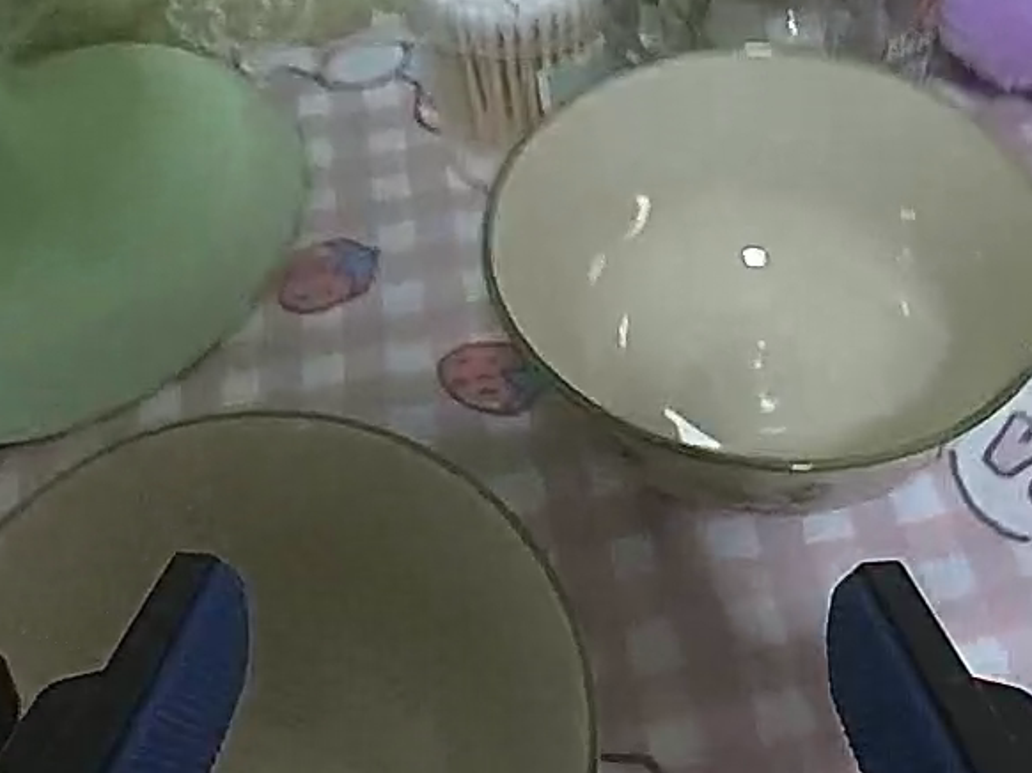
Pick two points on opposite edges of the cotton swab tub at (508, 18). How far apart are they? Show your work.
True size ≈ 5.3 cm
Edge pixels: (412, 30), (596, 30)
Size in the image = 596 − 412 = 184 px
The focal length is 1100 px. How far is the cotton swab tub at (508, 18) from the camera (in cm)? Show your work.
Depth = focal length × true size / size in the image = 1100 × 5.3 / 184 = 31.7 cm
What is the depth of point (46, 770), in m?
0.08
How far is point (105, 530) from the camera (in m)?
0.20
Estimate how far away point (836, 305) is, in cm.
26.6
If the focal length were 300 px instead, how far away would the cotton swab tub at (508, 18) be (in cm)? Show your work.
Depth = focal length × true size / size in the image = 300 × 5.3 / 184 = 8.6 cm
